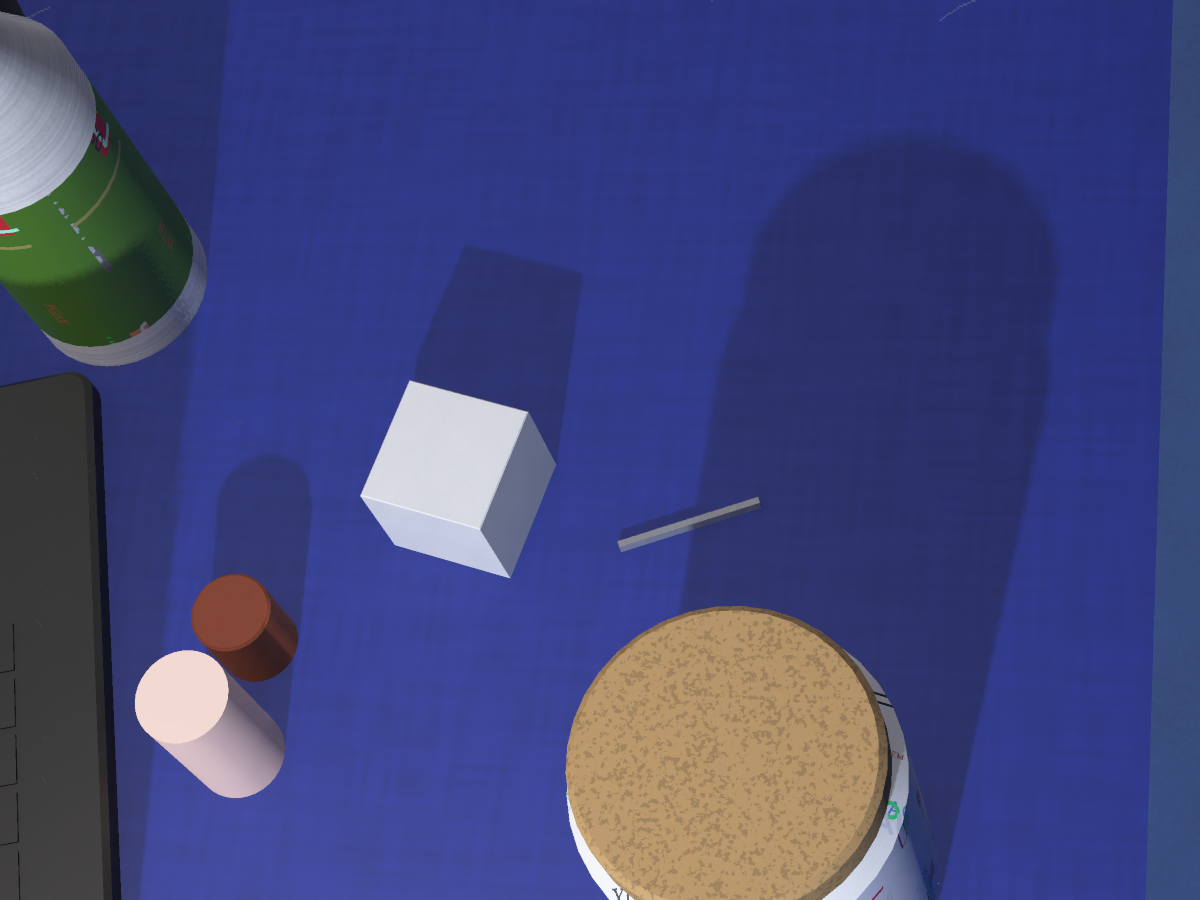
(1) Say the depth of the cylinder located at (244,627).
Solution: The cylinder located at (244,627) sits about 81.0 cm away.
(2) Distance from the cylinder located at (244,627) to the block located at (459,478)?
Solution: About 8.1 cm, straight-line.
(3) Depth to the block located at (459,478), please.
Solution: It's 80.4 cm away.
(4) depth from camera for the point at (153,677)
Solution: About 78.1 cm from the camera.
(5) Of the point at (19,803) and the jar located at (745,769), which lies nearer to the camera?
Solution: The jar located at (745,769) is nearer the lens.
